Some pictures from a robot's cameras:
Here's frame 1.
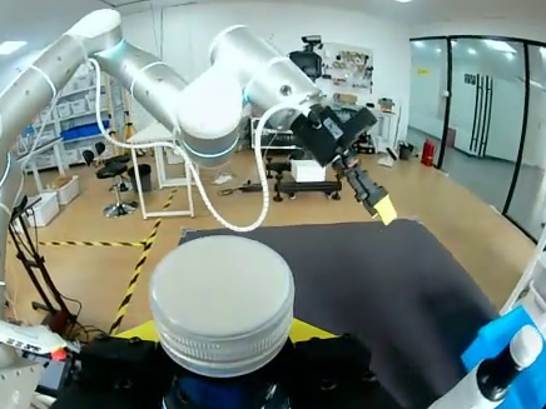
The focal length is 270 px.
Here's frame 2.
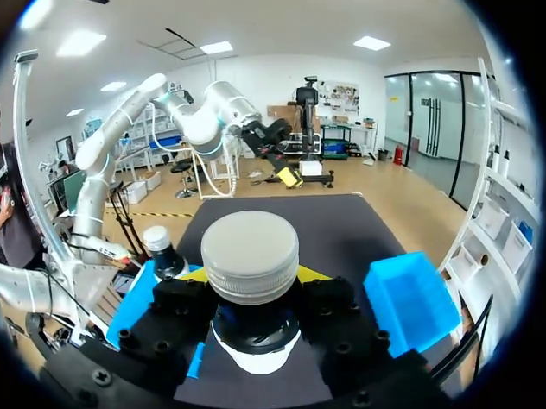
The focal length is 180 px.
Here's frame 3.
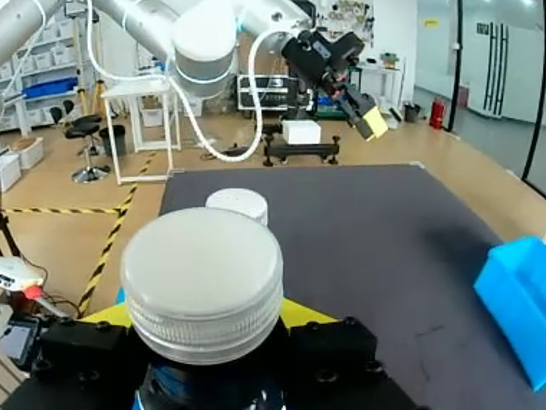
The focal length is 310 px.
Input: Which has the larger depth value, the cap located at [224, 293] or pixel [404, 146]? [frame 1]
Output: pixel [404, 146]
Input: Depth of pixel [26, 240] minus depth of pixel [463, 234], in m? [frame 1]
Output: -0.48
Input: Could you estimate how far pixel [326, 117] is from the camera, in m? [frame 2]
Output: 4.07
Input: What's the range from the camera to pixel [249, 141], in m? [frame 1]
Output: 3.97
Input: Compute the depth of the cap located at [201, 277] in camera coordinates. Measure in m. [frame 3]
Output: 0.07
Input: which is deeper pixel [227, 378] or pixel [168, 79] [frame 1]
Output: pixel [168, 79]
